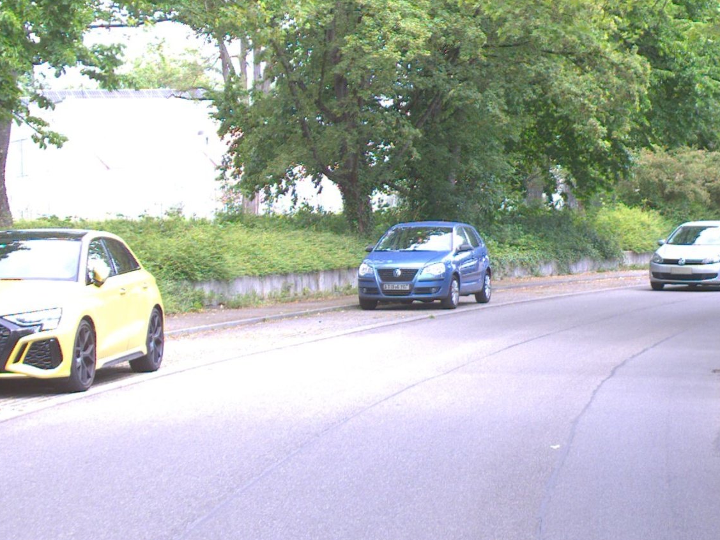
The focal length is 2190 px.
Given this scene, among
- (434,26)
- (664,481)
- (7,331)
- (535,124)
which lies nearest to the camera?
(664,481)

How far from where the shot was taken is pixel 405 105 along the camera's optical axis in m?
48.9

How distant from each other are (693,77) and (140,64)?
2493 cm

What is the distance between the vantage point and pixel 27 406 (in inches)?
711

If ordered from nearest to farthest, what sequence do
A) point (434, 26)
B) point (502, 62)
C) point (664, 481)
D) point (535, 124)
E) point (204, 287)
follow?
point (664, 481), point (204, 287), point (434, 26), point (502, 62), point (535, 124)

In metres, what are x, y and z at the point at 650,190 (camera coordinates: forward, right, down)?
(65.51, 8.73, -2.37)

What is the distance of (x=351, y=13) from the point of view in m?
40.4

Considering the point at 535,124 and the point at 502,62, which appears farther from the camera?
the point at 535,124

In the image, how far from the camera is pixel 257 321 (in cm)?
3145

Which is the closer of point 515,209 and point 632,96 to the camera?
point 632,96

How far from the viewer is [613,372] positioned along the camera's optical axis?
75.3 feet

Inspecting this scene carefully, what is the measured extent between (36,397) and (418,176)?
98.9 ft

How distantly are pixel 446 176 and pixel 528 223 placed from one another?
5064mm

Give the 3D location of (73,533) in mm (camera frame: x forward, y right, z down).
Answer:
(10915, -1423, 1300)

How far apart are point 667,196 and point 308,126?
2224 cm

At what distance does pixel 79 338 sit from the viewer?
735 inches

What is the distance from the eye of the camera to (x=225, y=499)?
1226cm

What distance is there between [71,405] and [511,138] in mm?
34240

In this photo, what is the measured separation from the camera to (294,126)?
4473cm

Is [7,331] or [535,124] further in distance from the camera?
[535,124]

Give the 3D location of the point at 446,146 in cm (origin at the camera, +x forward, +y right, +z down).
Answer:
(4726, 187, -265)

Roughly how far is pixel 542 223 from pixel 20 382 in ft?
115

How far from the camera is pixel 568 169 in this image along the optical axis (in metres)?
59.4
